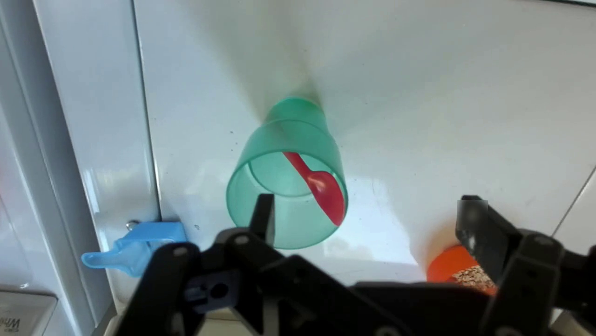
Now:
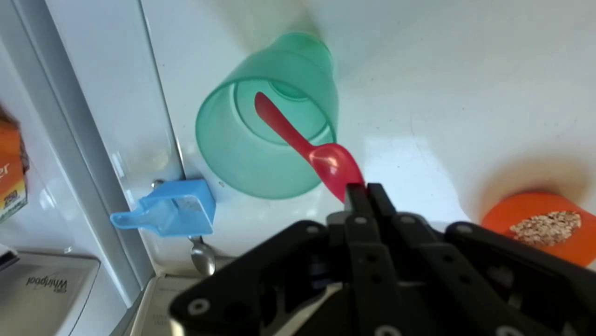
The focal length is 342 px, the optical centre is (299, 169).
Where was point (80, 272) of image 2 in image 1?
[35, 310]
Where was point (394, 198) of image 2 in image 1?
[354, 244]
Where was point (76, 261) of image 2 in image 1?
[31, 298]
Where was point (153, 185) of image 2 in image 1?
[128, 225]
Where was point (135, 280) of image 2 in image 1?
[90, 317]
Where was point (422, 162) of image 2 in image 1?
[380, 215]
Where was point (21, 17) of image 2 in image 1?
[13, 62]
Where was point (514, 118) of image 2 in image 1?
[455, 183]
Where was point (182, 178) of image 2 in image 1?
[158, 220]
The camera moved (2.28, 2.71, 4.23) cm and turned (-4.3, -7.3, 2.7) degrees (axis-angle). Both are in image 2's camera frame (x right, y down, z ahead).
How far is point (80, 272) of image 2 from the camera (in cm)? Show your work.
Match in image 1: (35, 310)
Lens distortion: small
Corrected for the turn = (35, 310) rotated by (4.3, 7.3, -2.7) degrees = (110, 281)
Shift in x = 110 − 80 = 30 px
Pixels from centre = 110 − 299 = -189 px
Depth = (focal length × move right − pixels from centre × move ahead) / shift = (342 × 2.28 − (-189) × 4.23) / 30 = (779.76 − (-799.47)) / 30 = 1579.23 / 30 = 52.6 cm
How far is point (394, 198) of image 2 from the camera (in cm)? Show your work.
Match in image 1: (354, 244)
Lens distortion: small
Corrected for the turn = (354, 244) rotated by (4.3, 7.3, -2.7) degrees = (402, 216)
Shift in y = 216 − 198 = 18 px
Pixels from centre = 216 − 169 = 47 px
Depth = (focal length × move down − pixels from centre × move ahead) / shift = (342 × 2.71 − 47 × 4.23) / 18 = (926.82 − 198.81) / 18 = 728.01 / 18 = 40.4 cm
